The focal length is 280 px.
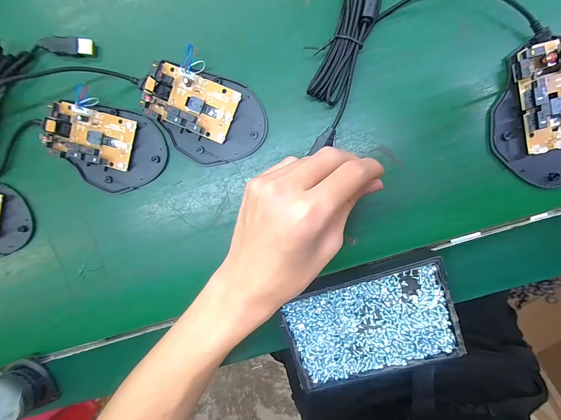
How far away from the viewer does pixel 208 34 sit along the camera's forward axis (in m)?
0.230

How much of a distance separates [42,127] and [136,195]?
0.098m

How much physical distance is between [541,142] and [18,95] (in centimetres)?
43.6

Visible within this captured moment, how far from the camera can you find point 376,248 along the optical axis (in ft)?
0.782

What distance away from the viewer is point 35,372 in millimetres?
265

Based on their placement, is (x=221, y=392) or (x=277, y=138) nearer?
(x=277, y=138)

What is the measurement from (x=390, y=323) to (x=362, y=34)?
23.0cm

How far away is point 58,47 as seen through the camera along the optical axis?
0.236 meters

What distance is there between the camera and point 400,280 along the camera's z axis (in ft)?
0.742

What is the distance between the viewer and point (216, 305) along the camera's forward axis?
19.7cm

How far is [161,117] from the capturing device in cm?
23.0

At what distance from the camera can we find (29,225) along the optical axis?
25.6 cm

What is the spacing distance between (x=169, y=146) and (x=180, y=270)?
0.114 meters

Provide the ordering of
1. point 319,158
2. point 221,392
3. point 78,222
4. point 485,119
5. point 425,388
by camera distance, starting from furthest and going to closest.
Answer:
point 221,392 > point 425,388 > point 78,222 > point 485,119 > point 319,158

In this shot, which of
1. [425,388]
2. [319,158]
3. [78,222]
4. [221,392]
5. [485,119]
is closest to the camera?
[319,158]

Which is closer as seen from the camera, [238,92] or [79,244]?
[238,92]

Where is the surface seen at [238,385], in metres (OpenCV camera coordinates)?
(-0.153, 0.643, 1.015)

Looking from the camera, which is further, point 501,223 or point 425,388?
point 425,388

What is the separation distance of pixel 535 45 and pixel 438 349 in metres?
0.245

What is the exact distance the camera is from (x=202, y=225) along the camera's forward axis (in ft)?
0.809

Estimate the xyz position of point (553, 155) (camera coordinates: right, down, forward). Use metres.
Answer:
(0.210, -0.042, 0.214)

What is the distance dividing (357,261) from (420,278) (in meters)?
0.050

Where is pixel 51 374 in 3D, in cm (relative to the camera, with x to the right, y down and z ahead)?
(-22.4, 16.2, 27.2)
